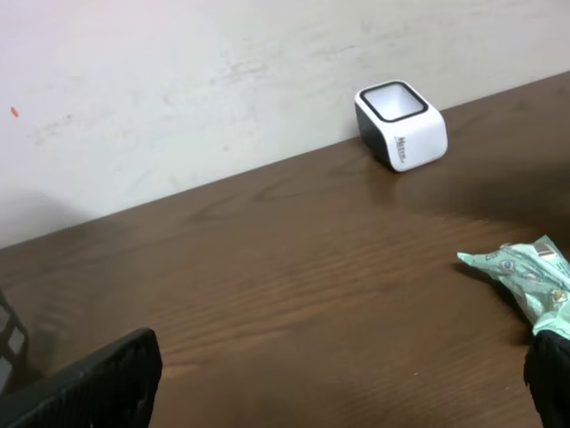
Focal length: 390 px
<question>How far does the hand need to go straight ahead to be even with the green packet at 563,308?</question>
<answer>About 142 millimetres</answer>
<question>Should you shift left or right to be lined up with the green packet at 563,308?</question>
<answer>Right</answer>
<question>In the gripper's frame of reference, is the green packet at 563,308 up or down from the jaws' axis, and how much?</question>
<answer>105 millimetres down</answer>
